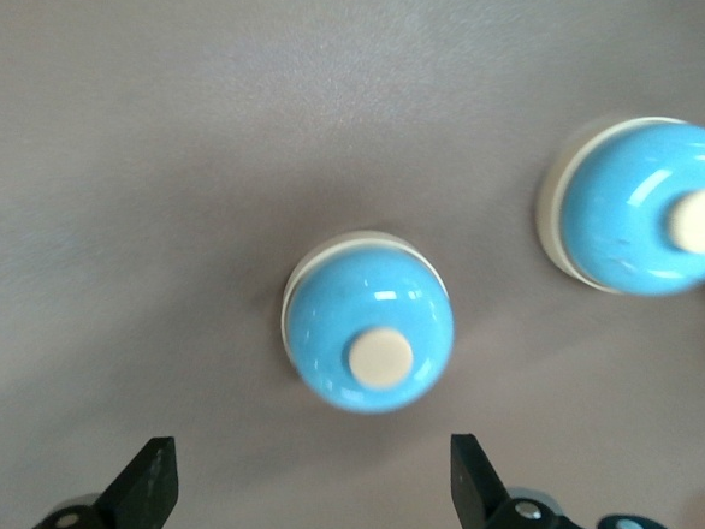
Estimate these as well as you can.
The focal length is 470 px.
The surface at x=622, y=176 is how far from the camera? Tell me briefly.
From the viewpoint of this photo, the surface at x=622, y=176 is 0.147 metres away.

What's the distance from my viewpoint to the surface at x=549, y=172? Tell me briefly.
Looking through the camera, the surface at x=549, y=172 is about 0.174 metres away.

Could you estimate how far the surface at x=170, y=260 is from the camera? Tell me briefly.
Relative to the camera, the surface at x=170, y=260 sits at a depth of 0.171 metres.

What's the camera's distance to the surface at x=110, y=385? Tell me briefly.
The distance from the camera to the surface at x=110, y=385 is 0.182 metres.

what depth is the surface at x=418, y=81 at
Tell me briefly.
The range from the camera to the surface at x=418, y=81 is 0.162 metres.

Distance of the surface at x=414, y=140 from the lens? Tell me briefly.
From where the picture was taken, the surface at x=414, y=140 is about 0.167 metres away.

